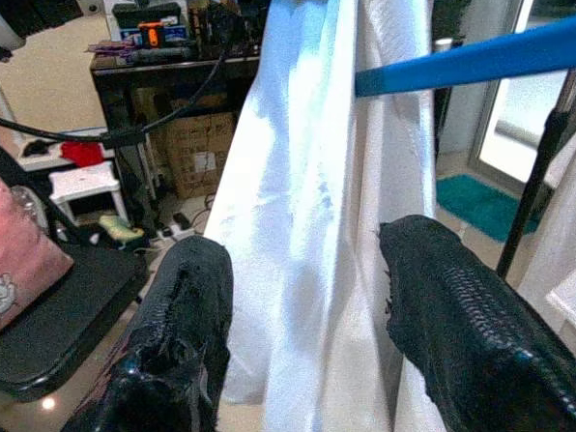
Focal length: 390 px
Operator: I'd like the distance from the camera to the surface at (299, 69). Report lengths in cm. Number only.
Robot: 18.8
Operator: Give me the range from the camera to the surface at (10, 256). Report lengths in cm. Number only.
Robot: 76.9
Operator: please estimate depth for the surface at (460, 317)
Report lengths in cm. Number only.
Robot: 6.4
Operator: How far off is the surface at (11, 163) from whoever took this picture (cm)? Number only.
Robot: 90.2
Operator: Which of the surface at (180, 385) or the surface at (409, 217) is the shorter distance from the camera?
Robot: surface at (180, 385)
